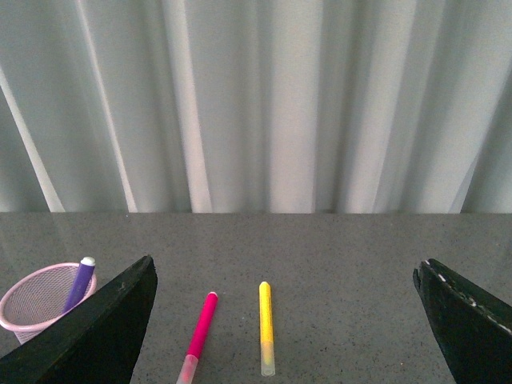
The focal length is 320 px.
Question: Estimate the camera's range to the pink pen at pixel [196, 346]. Report lengths in millimeters.
Answer: 372

Question: Estimate the camera's range to the yellow marker. Report lengths in millimeters.
Answer: 438

Question: Estimate the camera's range to the purple pen at pixel [84, 274]. Report lengths in millimeters.
Answer: 342

